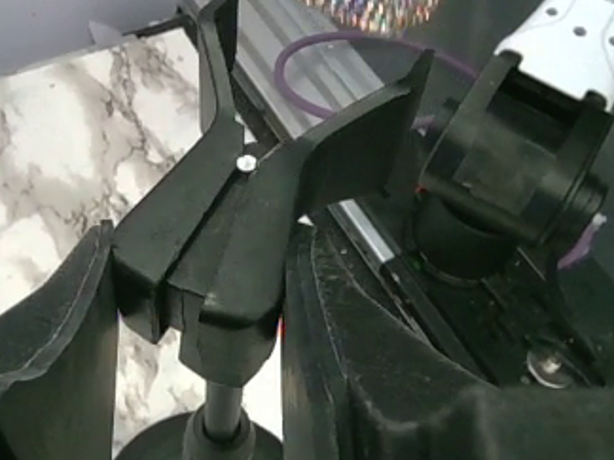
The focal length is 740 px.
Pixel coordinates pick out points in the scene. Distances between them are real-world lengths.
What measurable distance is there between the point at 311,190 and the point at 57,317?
6.5cm

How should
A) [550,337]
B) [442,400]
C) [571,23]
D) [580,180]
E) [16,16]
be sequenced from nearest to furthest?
1. [442,400]
2. [580,180]
3. [571,23]
4. [550,337]
5. [16,16]

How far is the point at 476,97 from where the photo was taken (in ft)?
1.202

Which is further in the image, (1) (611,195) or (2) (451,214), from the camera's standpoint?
(1) (611,195)

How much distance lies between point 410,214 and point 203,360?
0.359m

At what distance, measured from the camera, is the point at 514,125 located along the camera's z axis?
14.34 inches

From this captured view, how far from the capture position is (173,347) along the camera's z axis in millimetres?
421

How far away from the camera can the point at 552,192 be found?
1.164 feet

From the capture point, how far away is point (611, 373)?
0.458 metres

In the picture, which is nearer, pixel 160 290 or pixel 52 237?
pixel 160 290

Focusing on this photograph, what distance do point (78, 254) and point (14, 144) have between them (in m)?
0.388

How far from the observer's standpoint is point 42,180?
1.523 ft

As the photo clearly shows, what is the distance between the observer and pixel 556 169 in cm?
35.5

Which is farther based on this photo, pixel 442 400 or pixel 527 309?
pixel 527 309

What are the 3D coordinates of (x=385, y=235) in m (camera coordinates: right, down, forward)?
(0.049, 0.003, 0.482)

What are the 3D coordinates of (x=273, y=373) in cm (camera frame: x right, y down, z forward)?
(-1.9, 8.0, 42.4)

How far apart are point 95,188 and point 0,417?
425 mm

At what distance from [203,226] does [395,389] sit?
0.067 meters

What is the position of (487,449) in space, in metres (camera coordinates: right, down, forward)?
(0.009, 0.011, 0.041)

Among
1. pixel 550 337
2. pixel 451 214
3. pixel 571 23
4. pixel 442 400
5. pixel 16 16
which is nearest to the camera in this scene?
pixel 442 400

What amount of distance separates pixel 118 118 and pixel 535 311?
297 millimetres

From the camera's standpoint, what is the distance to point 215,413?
0.238 metres

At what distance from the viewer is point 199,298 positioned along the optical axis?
12.5 centimetres
